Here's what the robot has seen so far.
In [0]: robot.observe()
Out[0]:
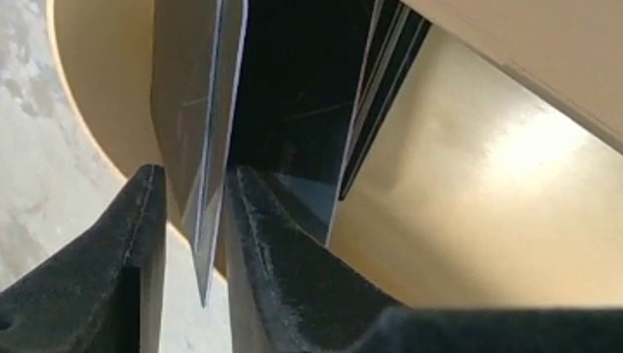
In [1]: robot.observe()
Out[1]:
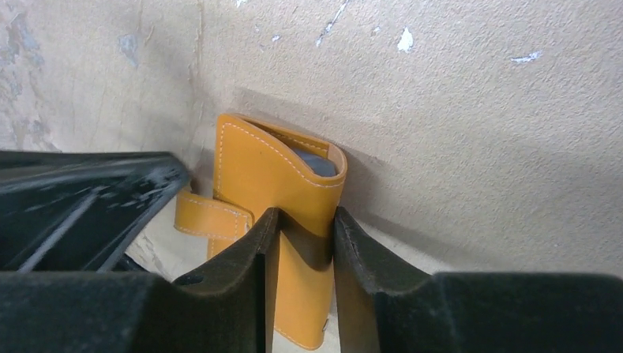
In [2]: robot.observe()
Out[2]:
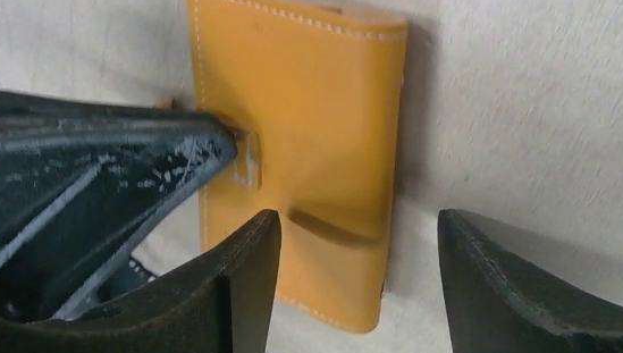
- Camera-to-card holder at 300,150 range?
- 6 in
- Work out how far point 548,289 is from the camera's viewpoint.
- 3 in
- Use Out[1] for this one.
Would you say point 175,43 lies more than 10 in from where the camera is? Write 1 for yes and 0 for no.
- 0
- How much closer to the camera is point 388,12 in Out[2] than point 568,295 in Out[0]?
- 2 in
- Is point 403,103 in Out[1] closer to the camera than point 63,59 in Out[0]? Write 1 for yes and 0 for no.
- 1
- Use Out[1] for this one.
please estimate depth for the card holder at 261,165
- 6 in
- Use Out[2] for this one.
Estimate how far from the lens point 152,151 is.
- 6 in
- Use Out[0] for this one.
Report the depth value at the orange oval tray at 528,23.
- 5 in
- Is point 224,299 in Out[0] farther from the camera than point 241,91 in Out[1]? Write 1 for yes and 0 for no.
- 1
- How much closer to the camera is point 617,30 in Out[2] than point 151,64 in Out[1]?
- 3 in
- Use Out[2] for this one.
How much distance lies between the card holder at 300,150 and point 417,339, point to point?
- 4 in
